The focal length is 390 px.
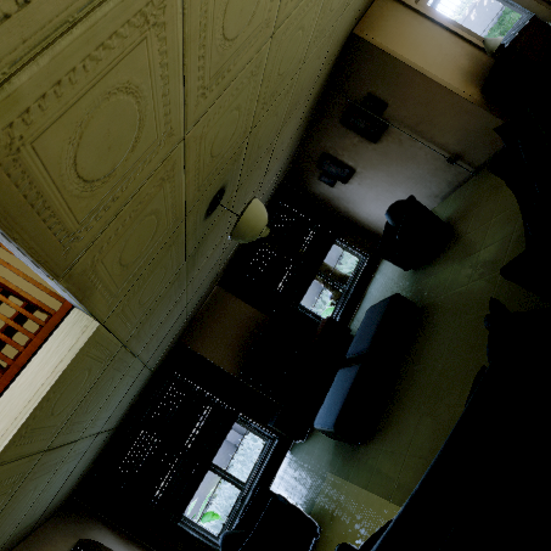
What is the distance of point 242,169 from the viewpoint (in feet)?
13.0

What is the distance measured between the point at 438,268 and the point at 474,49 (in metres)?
3.31

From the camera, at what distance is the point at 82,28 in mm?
1018

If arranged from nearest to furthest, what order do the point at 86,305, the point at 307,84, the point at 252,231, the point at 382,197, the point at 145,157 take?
the point at 145,157
the point at 86,305
the point at 252,231
the point at 307,84
the point at 382,197

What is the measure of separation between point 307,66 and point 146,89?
3020mm

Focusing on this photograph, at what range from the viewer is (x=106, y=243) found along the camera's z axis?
1958 mm

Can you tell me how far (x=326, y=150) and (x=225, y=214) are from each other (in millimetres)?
3794

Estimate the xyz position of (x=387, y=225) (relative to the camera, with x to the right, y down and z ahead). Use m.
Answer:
(1.90, -0.87, 6.70)

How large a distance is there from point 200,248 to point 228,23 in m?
2.71

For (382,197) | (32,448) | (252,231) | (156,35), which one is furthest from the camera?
(382,197)

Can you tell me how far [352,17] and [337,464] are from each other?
5.65 m

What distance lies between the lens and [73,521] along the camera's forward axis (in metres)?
5.71

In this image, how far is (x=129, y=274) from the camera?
256 cm

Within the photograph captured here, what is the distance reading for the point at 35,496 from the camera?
3796 mm

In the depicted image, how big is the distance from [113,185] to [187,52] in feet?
2.14

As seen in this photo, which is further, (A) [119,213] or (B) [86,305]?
(B) [86,305]

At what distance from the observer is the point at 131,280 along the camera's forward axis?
2688mm

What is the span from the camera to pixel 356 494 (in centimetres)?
424

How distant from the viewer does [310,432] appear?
672cm

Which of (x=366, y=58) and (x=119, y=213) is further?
(x=366, y=58)

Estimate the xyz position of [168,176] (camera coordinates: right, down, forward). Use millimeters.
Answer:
(-623, -575, 2212)

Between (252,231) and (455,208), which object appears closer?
(252,231)

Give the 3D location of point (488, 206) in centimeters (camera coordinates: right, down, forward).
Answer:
(281, -93, 524)
